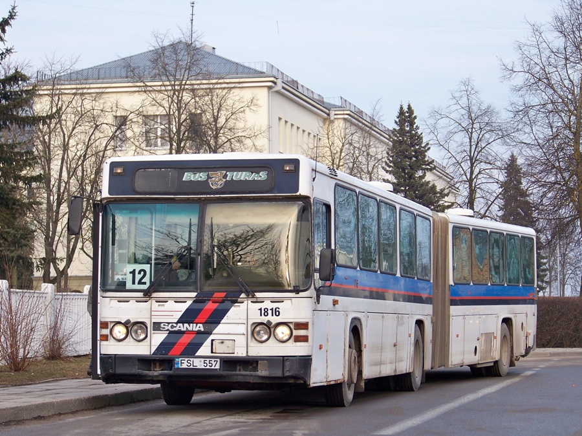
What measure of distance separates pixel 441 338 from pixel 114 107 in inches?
1307

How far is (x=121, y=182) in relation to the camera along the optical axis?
1269 cm

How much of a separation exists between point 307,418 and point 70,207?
12.5ft

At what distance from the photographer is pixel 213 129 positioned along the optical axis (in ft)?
136

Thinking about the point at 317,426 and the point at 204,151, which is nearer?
the point at 317,426

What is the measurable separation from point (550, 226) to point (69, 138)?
2094 centimetres

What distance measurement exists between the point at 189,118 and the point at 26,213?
32.6 feet

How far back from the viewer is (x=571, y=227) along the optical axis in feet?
141

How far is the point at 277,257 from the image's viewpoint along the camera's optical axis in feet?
39.8

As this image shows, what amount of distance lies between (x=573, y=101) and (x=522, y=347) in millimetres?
21033

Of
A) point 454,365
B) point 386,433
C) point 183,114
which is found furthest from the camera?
point 183,114

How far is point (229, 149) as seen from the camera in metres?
46.6

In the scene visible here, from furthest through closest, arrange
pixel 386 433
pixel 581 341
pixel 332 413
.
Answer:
pixel 581 341, pixel 332 413, pixel 386 433

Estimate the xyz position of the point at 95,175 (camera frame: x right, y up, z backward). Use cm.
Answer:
(-814, 176, -4288)

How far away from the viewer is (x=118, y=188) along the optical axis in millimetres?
12664

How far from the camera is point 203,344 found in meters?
12.1

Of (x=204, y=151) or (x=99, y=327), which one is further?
(x=204, y=151)

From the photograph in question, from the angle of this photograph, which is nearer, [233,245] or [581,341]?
[233,245]

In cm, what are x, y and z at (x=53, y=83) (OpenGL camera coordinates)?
(-1007, 570, -4378)

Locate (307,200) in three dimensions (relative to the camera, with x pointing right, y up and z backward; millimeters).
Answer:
(197, 213, -12320)

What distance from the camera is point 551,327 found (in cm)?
3500

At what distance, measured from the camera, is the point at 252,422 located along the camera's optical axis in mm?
12125

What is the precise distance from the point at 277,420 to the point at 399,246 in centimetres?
531
